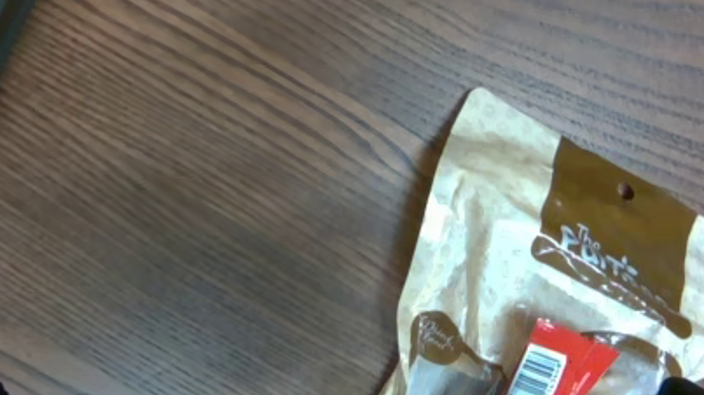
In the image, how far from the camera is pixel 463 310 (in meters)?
0.222

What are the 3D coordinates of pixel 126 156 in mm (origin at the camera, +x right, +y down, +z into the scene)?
(-97, -18, 240)

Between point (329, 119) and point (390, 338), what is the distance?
0.099 meters

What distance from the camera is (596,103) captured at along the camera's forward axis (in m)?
0.248

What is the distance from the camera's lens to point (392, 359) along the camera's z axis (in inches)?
9.89

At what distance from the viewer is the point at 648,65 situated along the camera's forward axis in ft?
0.813

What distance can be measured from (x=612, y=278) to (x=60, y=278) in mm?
228

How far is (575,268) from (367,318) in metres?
0.088

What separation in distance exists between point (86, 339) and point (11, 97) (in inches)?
4.37

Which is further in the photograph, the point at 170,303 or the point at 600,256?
the point at 170,303

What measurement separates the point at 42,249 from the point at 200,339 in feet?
0.263

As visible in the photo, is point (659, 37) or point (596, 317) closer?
point (596, 317)

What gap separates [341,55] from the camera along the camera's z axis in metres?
0.241

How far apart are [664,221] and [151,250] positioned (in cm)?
21.9

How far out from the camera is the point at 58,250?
9.49 inches

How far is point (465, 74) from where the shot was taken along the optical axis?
244mm

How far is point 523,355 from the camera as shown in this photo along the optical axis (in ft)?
0.671

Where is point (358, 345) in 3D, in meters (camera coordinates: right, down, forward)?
(0.003, 0.065, 0.250)

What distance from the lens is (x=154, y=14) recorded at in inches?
9.31

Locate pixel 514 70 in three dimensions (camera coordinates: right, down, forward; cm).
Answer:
(6.8, -5.3, 24.5)

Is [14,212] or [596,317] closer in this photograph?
[596,317]
